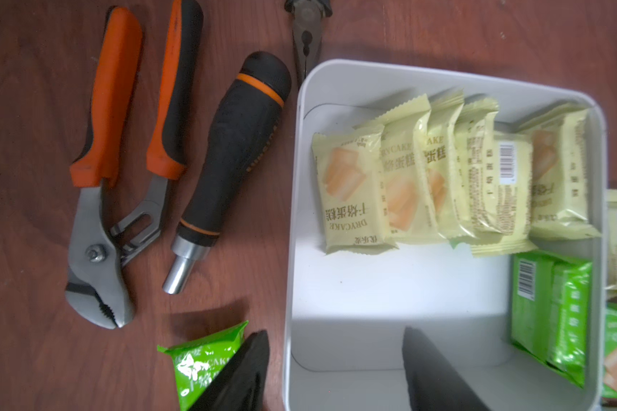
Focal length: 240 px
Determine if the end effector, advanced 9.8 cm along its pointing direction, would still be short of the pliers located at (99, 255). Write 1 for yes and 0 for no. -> 0
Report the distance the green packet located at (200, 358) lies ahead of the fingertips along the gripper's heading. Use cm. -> 3.2 cm or so.
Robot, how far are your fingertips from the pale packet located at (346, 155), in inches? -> The pale packet located at (346, 155) is 3.8 in away.
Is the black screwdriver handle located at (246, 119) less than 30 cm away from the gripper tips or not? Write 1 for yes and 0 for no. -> 1
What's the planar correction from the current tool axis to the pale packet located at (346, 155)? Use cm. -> In the end effector's frame, pointing the fingers straight at the pale packet located at (346, 155) calls for a shift of 0.5 cm to the right and 4.2 cm up.
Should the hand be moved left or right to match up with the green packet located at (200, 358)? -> Left, no doubt.
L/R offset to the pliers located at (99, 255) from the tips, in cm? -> It's 14.8 cm to the left.
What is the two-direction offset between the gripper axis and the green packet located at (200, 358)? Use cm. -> The in-plane displacement from the gripper axis to the green packet located at (200, 358) amounts to 8.8 cm to the left and 6.5 cm down.
